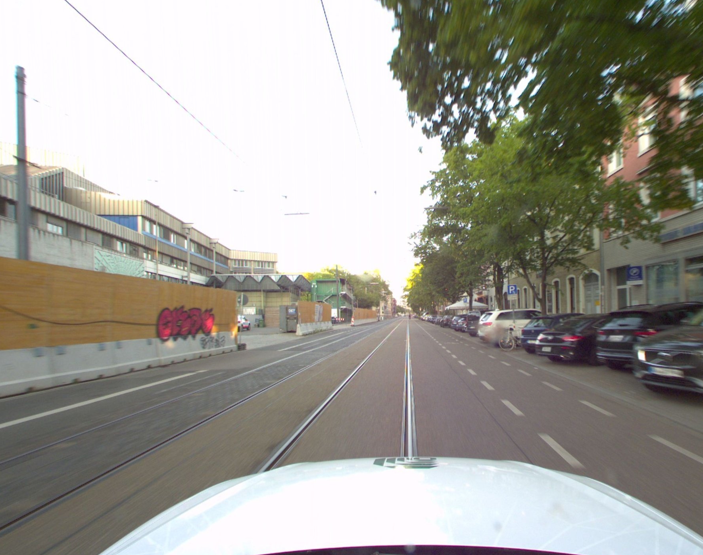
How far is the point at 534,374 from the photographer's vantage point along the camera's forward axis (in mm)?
9144

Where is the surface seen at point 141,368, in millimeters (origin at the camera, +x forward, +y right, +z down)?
(13259, -6696, 2967)

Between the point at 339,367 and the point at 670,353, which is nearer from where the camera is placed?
the point at 670,353

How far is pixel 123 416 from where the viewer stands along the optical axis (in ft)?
21.5

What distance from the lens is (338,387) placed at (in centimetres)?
825

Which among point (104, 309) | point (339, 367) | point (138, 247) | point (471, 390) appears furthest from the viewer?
point (138, 247)

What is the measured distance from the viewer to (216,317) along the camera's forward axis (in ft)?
60.6

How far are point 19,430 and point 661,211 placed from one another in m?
13.0

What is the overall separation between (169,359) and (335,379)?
8.23 m

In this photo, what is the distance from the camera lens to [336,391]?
786 centimetres

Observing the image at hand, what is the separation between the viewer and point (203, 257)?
2824 inches

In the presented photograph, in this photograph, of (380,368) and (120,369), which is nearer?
(380,368)

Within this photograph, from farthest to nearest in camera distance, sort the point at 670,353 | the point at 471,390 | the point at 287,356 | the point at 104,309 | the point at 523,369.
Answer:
the point at 287,356 → the point at 104,309 → the point at 523,369 → the point at 471,390 → the point at 670,353

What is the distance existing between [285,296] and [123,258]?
110 feet

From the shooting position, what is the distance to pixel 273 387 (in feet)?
27.4

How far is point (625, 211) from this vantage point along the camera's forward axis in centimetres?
1341

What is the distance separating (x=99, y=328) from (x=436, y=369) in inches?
381

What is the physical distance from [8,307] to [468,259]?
2595cm

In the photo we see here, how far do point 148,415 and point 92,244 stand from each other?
137 ft

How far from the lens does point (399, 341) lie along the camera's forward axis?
21.7 meters

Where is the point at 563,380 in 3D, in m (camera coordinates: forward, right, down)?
(8.21, 4.95, 2.36)

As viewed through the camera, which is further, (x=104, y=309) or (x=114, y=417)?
(x=104, y=309)

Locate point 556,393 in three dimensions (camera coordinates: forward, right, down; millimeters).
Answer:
(6822, 3971, 2199)
